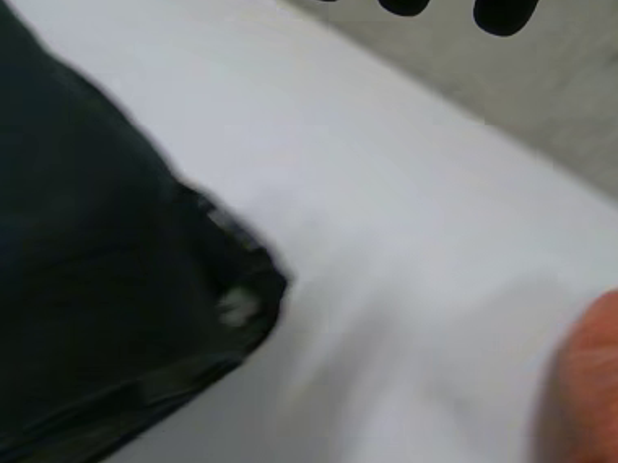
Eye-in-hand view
<question>For this photo, is the point at (309, 322) or the point at (508, 184) closer to the camera?</question>
<answer>the point at (309, 322)</answer>
<question>camera to the point at (358, 241) distance pls
Answer in inches. A rough figure will do.</question>
<answer>approximately 14 inches</answer>
<question>Is the point at (397, 457) nearer the camera than the point at (287, 130), or is it the reverse?</question>
<answer>the point at (397, 457)</answer>
<question>Where along the depth axis is the point at (415, 220), counting from the camera (inches)? A rough figure will do.</question>
<answer>approximately 16 inches</answer>
<question>Is the separation between the point at (358, 90) and the camera under 12 inches? Write 1 for yes and 0 for no.</question>
<answer>0</answer>
<question>what is distance between the point at (397, 457) and the point at (358, 90)
Answer in inches. A rough figure will do.</question>
<answer>approximately 14 inches</answer>
